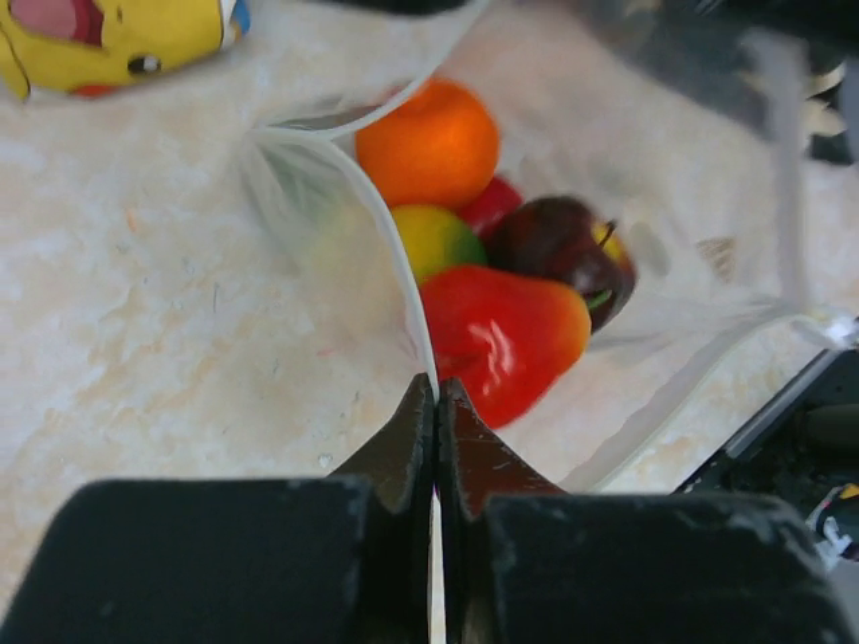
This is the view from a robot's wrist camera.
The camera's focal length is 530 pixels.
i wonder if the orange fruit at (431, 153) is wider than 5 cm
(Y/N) Y.
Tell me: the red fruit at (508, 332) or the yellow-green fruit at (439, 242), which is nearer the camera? The red fruit.
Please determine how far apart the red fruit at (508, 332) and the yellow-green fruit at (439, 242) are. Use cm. About 8.1 cm.
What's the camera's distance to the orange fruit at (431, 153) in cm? About 25.2 cm.
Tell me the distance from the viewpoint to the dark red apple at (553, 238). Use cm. About 23.7 cm.
